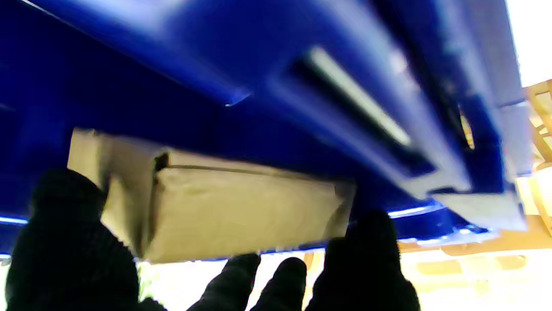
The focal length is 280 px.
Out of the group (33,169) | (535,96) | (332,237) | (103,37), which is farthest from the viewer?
(535,96)

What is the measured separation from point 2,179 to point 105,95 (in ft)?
0.266

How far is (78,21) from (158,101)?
0.070m

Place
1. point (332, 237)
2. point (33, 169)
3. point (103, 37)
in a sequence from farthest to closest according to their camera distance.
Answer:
point (103, 37)
point (33, 169)
point (332, 237)

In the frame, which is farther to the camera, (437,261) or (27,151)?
(437,261)

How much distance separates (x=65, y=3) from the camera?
0.164 m

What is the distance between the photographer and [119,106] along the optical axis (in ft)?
0.640

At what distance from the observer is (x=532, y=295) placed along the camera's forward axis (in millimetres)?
401

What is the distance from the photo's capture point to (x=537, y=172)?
1.536 ft

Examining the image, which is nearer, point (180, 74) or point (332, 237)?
point (332, 237)

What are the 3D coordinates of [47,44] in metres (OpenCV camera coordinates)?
(-0.142, -0.069, 0.167)

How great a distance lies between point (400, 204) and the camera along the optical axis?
153mm

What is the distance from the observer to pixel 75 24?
6.99 inches

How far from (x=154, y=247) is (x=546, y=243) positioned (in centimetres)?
56.8

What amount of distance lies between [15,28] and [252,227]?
0.184 meters

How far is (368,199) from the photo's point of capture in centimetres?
16.4

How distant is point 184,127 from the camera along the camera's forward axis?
23.3 cm

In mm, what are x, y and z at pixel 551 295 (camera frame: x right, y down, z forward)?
(376, 191, 393)

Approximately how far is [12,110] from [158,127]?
8.8 cm

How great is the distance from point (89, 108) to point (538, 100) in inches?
25.35

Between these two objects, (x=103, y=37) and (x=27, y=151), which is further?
(x=103, y=37)

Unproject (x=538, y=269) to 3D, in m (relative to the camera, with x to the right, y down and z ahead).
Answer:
(0.376, 0.164, 0.415)

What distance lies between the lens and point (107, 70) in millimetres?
195
